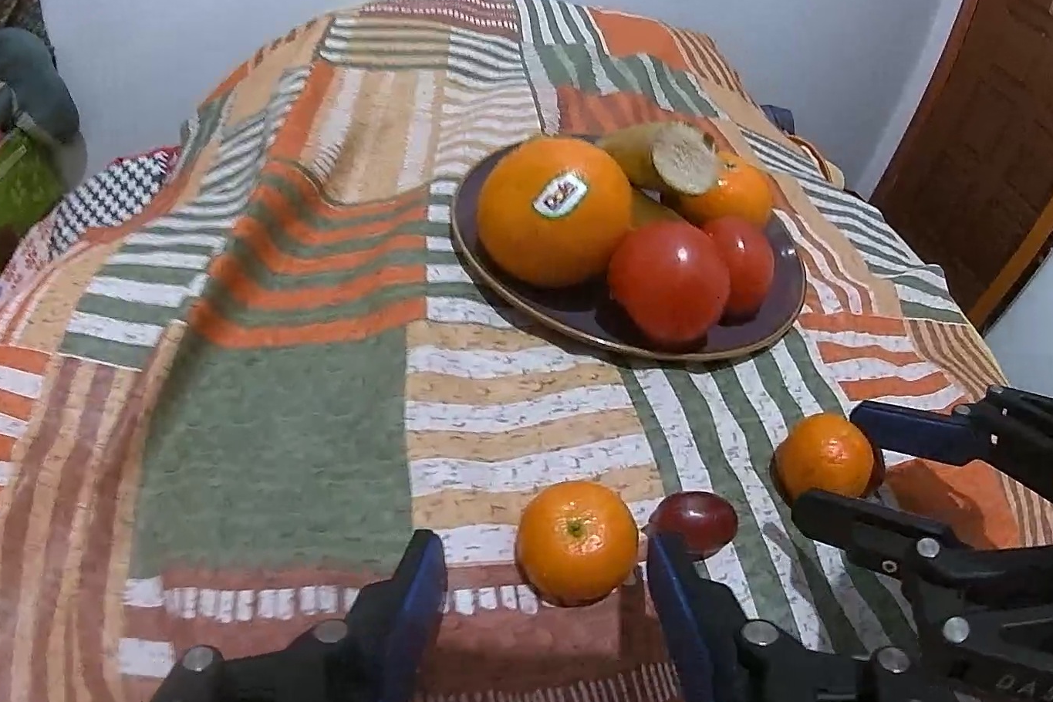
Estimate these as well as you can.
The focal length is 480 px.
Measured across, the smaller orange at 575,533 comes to 3.4 cm.
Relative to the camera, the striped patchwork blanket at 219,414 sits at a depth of 14.9 cm.
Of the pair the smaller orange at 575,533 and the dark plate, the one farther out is the dark plate.
